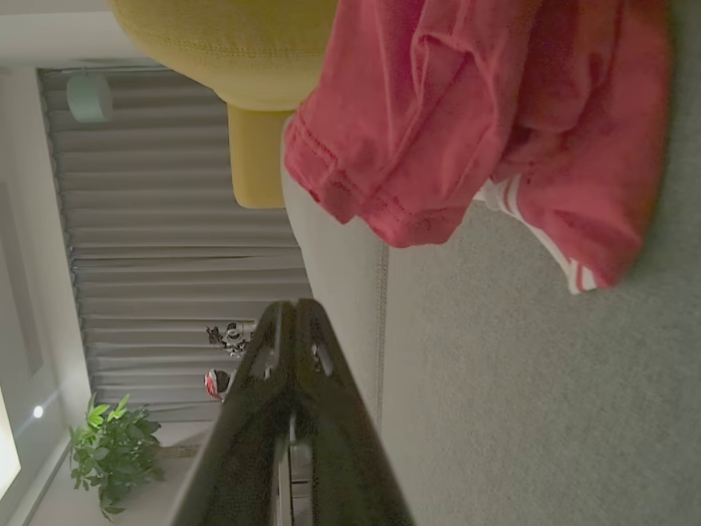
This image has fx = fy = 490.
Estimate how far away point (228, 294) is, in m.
4.142
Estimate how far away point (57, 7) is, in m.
1.693
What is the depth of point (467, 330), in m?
0.264
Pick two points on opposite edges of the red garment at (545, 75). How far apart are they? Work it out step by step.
True size ≈ 12.2 cm
Edge pixels: (326, 53), (667, 88)
Size in pixels = √((667 - 326)² + (88 - 53)²) = 343 px
